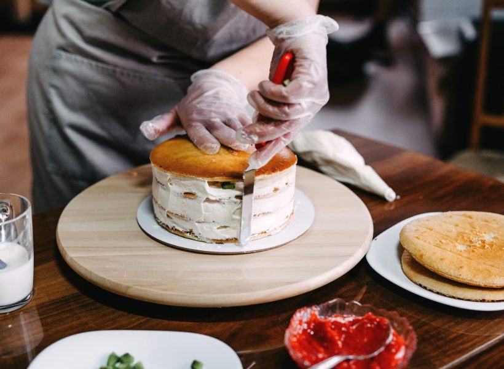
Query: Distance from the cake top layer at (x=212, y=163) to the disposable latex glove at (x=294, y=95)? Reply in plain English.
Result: The distance of the disposable latex glove at (x=294, y=95) from the cake top layer at (x=212, y=163) is about 14.3 cm.
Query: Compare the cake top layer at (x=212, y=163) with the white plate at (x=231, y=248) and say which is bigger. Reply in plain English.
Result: Regardless of how they appear in the image, the bigger of the cake top layer at (x=212, y=163) and the white plate at (x=231, y=248) is the white plate.
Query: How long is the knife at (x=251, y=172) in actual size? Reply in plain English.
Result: The real-world length of the knife at (x=251, y=172) comes to approximately 23.7 cm.
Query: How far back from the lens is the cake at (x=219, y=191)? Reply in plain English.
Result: The cake at (x=219, y=191) appears at a camera distance of 99.5 cm.
